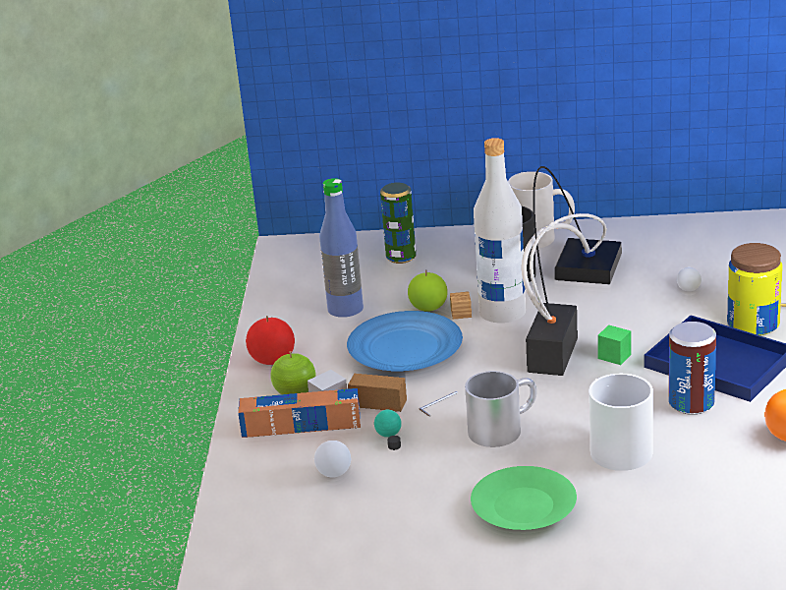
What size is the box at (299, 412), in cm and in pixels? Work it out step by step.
Actual size ≈ 17.5 cm
Endpoints: (239, 418), (359, 407)
Apparent size = sqrt((359 - 239)^2 + (418 - 407)^2) = 121 px
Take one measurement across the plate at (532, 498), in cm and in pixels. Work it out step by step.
Actual size ≈ 14.1 cm
Endpoints: (471, 498), (576, 498)
Apparent size = 576 - 471 = 105 px
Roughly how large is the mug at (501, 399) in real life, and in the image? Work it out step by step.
Actual size ≈ 10.7 cm
Endpoints: (501, 372), (501, 445)
Apparent size = 445 - 372 = 73 px
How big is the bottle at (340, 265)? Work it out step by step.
Actual size ≈ 23.7 cm
Endpoints: (332, 178), (346, 316)
Apparent size = sqrt((346 - 332)^2 + (316 - 178)^2) = 139 px
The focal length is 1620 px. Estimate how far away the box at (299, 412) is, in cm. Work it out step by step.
Depth = focal length * actual size / apparent size = 1620 * 17.5 / 121 = 234.3 cm
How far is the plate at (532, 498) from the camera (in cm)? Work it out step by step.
Depth = focal length * actual size / apparent size = 1620 * 14.1 / 105 = 217.5 cm
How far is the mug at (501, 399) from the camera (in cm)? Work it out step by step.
Depth = focal length * actual size / apparent size = 1620 * 10.7 / 73 = 237.5 cm
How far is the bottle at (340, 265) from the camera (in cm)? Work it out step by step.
Depth = focal length * actual size / apparent size = 1620 * 23.7 / 139 = 276.2 cm
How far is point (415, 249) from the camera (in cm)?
281.0
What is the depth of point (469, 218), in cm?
299.5
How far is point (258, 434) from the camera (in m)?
2.372
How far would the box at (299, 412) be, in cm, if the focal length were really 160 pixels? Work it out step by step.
Depth = focal length * actual size / apparent size = 160 * 17.5 / 121 = 23.1 cm
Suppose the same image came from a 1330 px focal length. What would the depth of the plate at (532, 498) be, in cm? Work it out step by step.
Depth = focal length * actual size / apparent size = 1330 * 14.1 / 105 = 178.6 cm
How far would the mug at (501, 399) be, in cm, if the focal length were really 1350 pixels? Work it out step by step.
Depth = focal length * actual size / apparent size = 1350 * 10.7 / 73 = 197.9 cm
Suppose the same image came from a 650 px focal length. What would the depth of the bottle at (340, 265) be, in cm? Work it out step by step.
Depth = focal length * actual size / apparent size = 650 * 23.7 / 139 = 110.8 cm
